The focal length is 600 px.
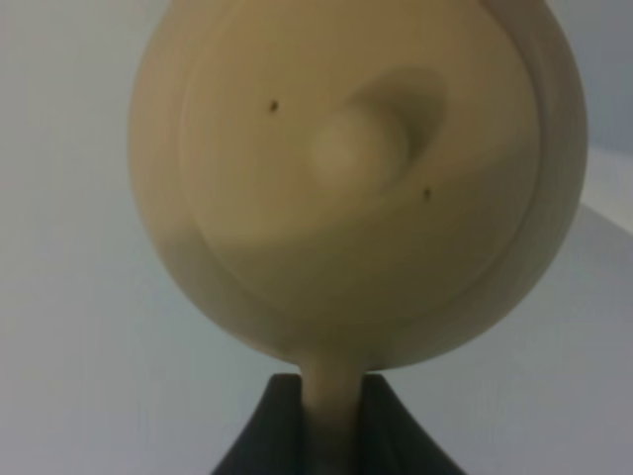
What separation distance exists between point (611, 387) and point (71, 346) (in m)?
0.25

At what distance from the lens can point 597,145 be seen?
0.736ft

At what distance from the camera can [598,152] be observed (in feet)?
0.75

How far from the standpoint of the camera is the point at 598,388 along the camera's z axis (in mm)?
275

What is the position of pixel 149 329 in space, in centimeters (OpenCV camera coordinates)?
(-8.0, 4.6, 29.3)

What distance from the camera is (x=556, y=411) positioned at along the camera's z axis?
280mm

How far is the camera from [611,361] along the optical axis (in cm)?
27.3

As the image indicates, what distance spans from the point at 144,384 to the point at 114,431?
28mm

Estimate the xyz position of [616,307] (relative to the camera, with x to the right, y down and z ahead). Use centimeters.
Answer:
(13.3, 3.2, 26.8)

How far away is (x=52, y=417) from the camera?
0.29m

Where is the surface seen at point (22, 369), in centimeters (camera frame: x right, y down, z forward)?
(-13.8, 6.3, 28.5)

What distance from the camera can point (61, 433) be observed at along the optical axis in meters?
0.29

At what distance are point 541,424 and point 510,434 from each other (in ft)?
0.05

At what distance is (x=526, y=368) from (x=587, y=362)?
2.6 cm

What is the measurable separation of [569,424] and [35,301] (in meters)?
0.25

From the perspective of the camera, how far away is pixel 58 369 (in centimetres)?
28.9

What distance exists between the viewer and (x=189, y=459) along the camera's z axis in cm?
31.1

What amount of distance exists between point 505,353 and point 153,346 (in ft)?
0.55
